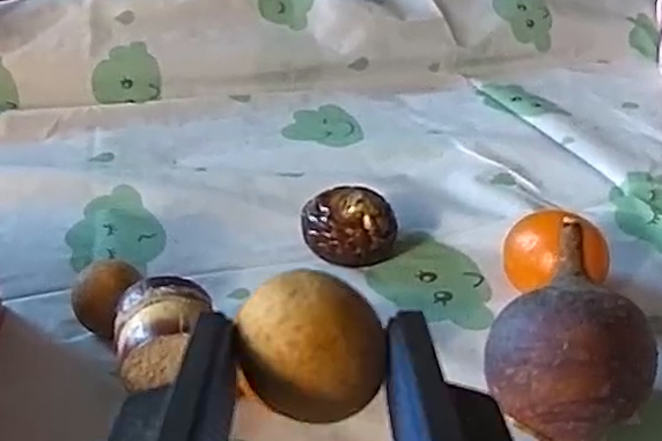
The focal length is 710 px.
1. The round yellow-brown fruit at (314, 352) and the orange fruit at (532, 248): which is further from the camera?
orange fruit
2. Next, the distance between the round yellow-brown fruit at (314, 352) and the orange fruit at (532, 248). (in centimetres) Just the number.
15.0
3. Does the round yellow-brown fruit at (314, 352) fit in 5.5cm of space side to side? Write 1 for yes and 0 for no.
1
